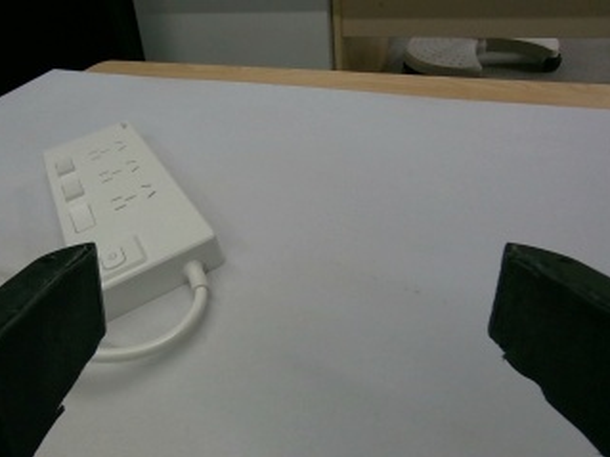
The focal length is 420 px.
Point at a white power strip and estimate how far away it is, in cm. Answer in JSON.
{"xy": [127, 211], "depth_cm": 28.4}
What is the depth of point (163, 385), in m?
0.207
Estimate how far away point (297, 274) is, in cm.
24.9
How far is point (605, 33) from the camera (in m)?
1.121
